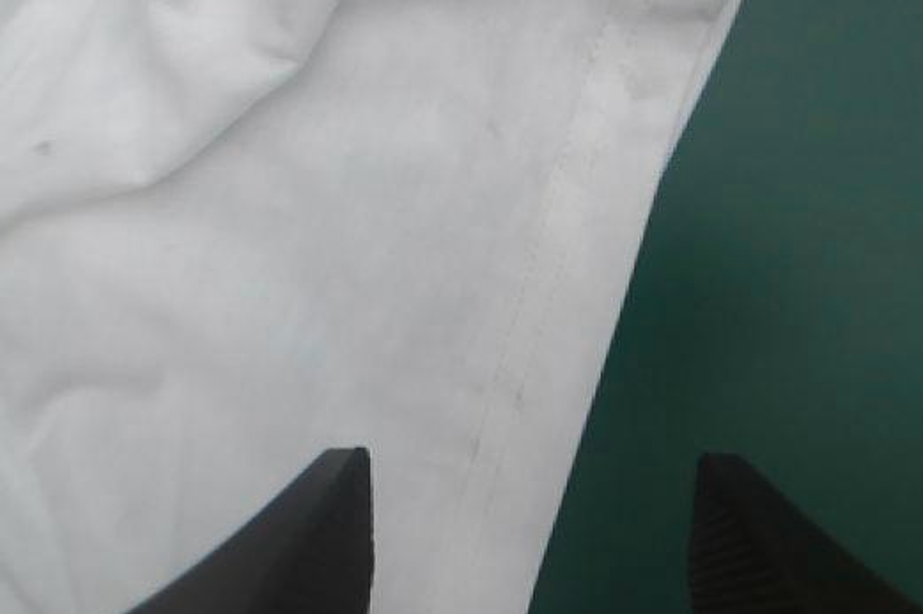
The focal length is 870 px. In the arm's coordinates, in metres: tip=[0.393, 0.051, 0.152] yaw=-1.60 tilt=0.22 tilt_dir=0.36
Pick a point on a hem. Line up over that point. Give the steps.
Hem: pixel (562, 253)
Where the gripper would land: (554, 382)
Error right in the picture ≈ 0.000 m
Error up in the picture ≈ 0.028 m
Picture right, in the arm's axes = (cos(yaw), sin(yaw)) = (cos(-1.60), sin(-1.60)) = (-0.029, -1.000)
Picture up, in the arm's axes = (-sin(yaw), cos(yaw)) = (1.000, -0.029)
Move = error right × picture right + error up × picture up = 0.000 × (-0.029, -1.000) + 0.028 × (1.000, -0.029) = (0.028, -0.001) m
Target = tip + move = (0.393, 0.051) + (0.028, -0.001) = (0.421, 0.050) m
Length of the move = √(0.028² + (-0.001)²) = 0.028 m
Lined up already (within 0.02 m)? 0.028 ≥ 0.02, so no
